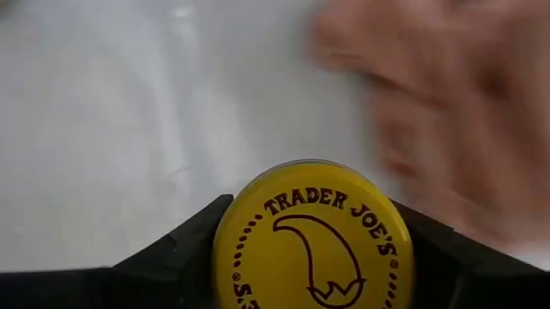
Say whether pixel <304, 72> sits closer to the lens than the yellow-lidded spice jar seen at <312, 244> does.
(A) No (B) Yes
A

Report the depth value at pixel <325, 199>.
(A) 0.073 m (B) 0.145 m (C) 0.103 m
A

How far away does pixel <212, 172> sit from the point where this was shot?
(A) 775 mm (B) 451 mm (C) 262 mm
C

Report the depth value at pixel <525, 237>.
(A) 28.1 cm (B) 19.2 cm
B

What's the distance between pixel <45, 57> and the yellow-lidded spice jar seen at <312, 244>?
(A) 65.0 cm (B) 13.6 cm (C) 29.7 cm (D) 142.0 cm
C

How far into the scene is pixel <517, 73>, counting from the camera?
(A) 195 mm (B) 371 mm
A

